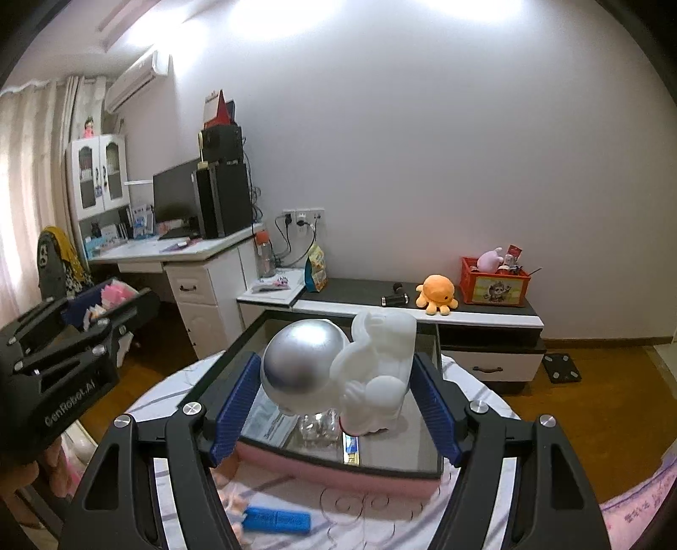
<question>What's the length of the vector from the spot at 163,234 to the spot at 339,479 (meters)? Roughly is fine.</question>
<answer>around 2.05 m</answer>
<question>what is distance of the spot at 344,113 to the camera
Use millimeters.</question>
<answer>around 1085 mm</answer>
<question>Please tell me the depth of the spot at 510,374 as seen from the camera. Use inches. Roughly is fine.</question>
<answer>around 39 in</answer>
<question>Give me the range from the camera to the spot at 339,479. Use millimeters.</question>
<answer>around 191 mm</answer>
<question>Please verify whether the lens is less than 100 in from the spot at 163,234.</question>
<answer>yes</answer>
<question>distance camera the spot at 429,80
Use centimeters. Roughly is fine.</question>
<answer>around 89 cm</answer>
